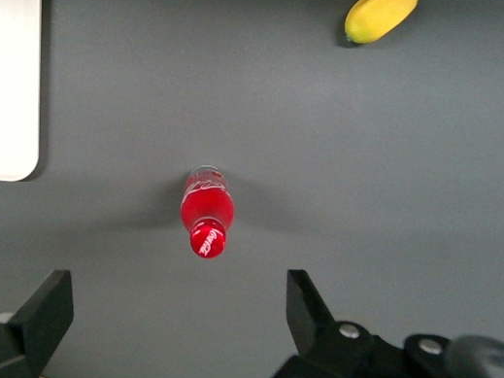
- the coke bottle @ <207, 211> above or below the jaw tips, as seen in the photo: above
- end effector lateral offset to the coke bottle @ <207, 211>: 1.6cm right
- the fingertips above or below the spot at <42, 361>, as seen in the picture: above
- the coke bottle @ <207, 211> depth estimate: 31.6cm
